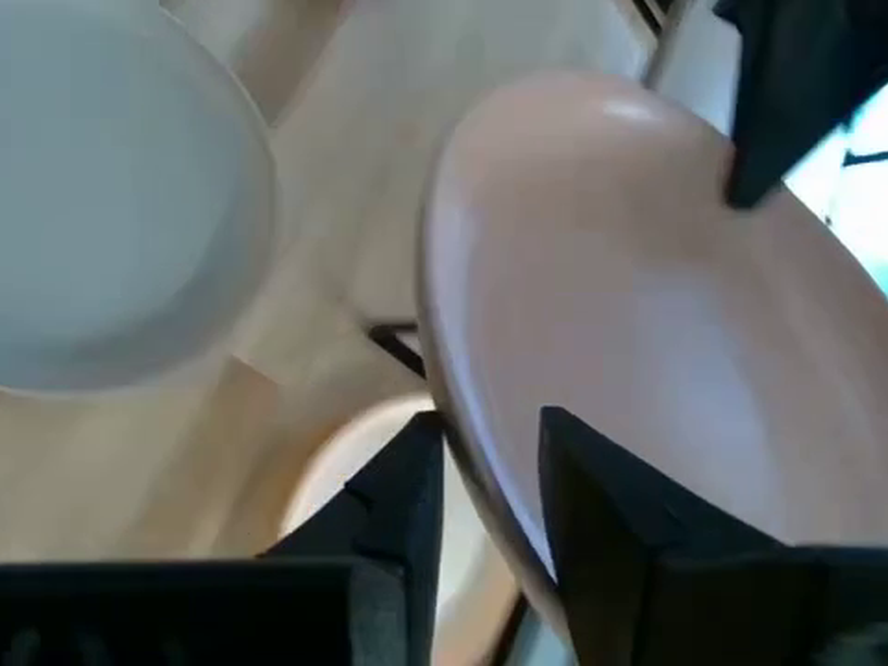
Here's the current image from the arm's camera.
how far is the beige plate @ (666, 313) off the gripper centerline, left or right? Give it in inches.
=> Right by 2.4 inches
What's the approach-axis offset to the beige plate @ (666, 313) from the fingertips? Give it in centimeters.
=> 8.2 centimeters
